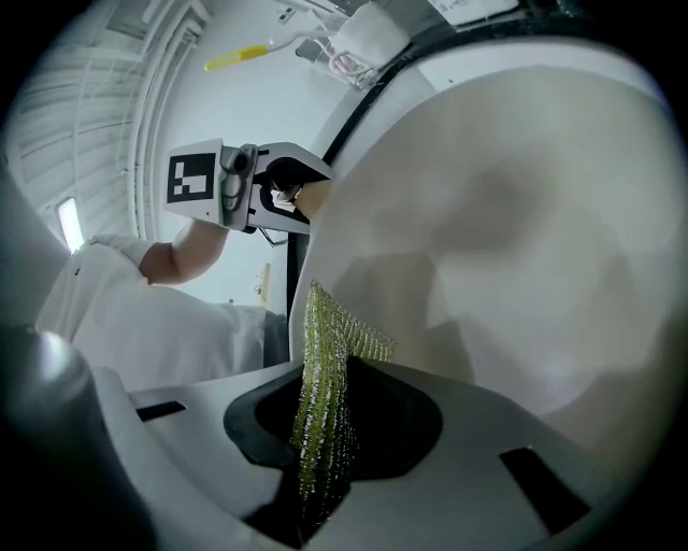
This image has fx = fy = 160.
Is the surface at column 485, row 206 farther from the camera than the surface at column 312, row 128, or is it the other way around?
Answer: surface at column 312, row 128
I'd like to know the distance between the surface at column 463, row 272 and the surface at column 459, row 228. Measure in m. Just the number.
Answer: 0.043
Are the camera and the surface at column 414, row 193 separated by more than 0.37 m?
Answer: no
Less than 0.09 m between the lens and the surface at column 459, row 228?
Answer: no
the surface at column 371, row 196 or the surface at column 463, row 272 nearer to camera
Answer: surface at column 463, row 272
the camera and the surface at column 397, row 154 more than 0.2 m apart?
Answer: no
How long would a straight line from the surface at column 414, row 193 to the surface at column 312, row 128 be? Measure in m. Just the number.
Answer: 0.519
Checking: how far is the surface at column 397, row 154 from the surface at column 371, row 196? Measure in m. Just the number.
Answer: 0.050
